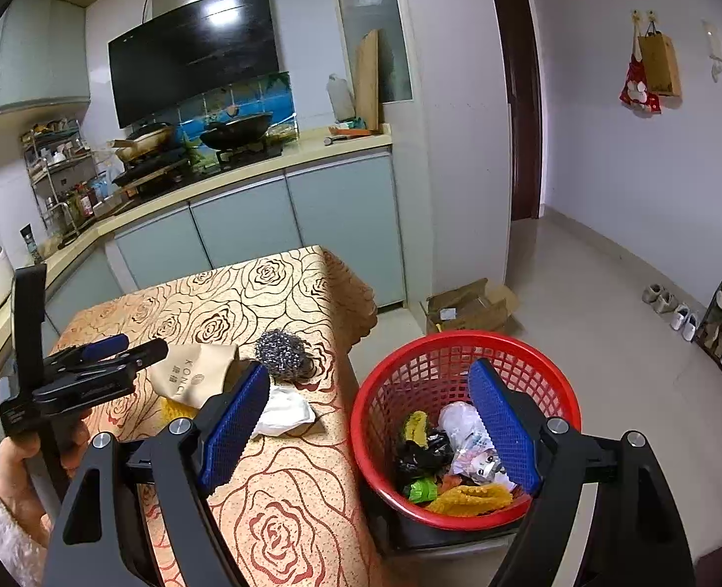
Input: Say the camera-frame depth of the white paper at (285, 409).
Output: From where the picture was taken, the white paper at (285, 409) is about 23.4 cm away.
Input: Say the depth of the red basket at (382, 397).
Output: From where the picture was taken, the red basket at (382, 397) is about 29.6 cm away.
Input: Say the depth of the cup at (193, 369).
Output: From where the picture was taken, the cup at (193, 369) is about 26.3 cm away.
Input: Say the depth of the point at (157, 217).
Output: From where the picture was taken, the point at (157, 217) is about 90.5 cm away.
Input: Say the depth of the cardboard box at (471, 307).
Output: From where the picture was taken, the cardboard box at (471, 307) is about 99.9 cm away.
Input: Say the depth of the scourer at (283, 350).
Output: From where the picture was taken, the scourer at (283, 350) is about 27.5 cm away.
